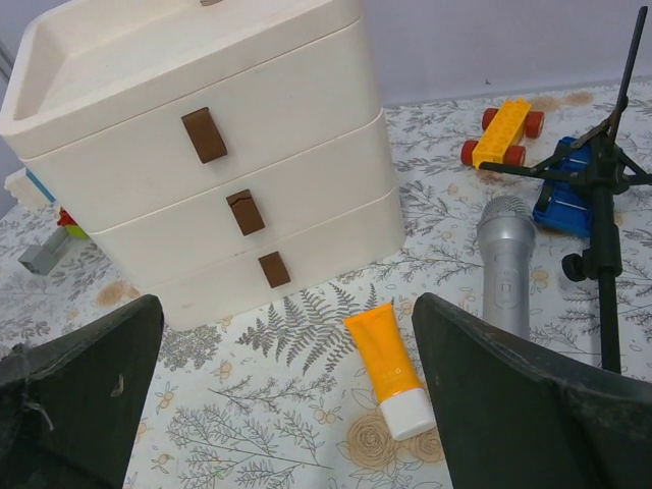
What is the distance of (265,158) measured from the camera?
34.1 centimetres

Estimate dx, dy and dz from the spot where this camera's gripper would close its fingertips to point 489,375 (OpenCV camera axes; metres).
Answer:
(0.048, 0.008, -0.052)

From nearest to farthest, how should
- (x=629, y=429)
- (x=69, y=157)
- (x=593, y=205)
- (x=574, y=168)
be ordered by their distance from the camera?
(x=629, y=429) < (x=69, y=157) < (x=593, y=205) < (x=574, y=168)

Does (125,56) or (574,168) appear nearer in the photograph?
(125,56)

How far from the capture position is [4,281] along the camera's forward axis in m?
0.60

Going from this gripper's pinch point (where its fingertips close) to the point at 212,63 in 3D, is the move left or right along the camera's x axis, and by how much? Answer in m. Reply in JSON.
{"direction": "left", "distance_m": 0.062}

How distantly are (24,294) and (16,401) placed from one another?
621 mm

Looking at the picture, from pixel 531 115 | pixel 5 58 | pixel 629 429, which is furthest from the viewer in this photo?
pixel 5 58

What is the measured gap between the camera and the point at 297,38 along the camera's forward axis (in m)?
0.29

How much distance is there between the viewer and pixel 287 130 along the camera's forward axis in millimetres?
332

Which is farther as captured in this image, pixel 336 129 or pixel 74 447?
pixel 336 129

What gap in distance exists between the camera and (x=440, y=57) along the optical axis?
2.013ft

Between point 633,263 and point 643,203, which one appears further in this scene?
point 643,203

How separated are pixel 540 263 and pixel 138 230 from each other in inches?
13.81

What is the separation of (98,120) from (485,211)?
0.33 meters

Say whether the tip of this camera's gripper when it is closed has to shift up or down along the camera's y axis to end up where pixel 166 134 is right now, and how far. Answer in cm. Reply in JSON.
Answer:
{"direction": "up", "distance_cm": 9.8}

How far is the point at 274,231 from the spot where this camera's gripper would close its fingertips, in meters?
0.25

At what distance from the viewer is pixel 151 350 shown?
0.434ft

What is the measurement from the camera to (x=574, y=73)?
1.927 ft

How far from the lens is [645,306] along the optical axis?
0.36 meters

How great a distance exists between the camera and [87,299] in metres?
0.53

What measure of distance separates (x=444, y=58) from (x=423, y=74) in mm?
36

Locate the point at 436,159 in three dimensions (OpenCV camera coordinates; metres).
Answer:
(0.131, -0.102, 0.542)

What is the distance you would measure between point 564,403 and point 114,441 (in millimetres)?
98

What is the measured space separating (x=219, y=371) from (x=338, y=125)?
248 millimetres

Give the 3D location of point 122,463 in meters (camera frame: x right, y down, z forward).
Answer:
(-0.054, 0.058, 0.110)

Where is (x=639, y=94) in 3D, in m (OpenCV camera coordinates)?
(0.354, -0.171, 0.529)
